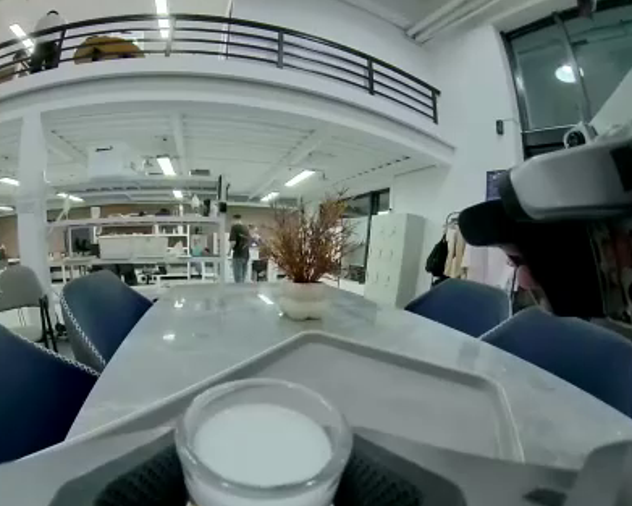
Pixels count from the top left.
[request] Depth of point column 294, row 102 from the viewer? I need it in feet. Number only.
[reply] 9
[request] Give me the depth of point column 188, row 139. I need it in feet. Number only.
[reply] 11
[request] Are the camera and point column 349, row 269 less than 8 ft apart?
[reply] nope
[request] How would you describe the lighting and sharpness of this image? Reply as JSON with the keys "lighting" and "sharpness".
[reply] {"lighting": "bright indoor lighting from ceiling lights", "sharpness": "slightly soft"}
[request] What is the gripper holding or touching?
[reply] A clear glass with white contents
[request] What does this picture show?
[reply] A wide-angle view of a gripper at a glass of white contents over a light tray on a glossy table, with blue chairs, a plant in a white pot and a large white room with a balcony behind.
[request] How far does point column 191, row 359 lie from the point of view of this shot? I need it in feet. Number only.
[reply] 1
